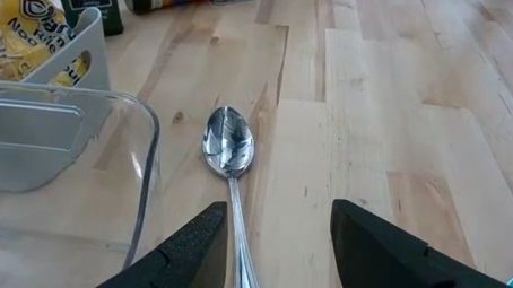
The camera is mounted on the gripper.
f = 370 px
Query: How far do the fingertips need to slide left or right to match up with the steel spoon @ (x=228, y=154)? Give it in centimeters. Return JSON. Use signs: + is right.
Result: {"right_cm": -2.4}
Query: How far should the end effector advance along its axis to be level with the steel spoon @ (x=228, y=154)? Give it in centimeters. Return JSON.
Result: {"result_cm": 15.3}
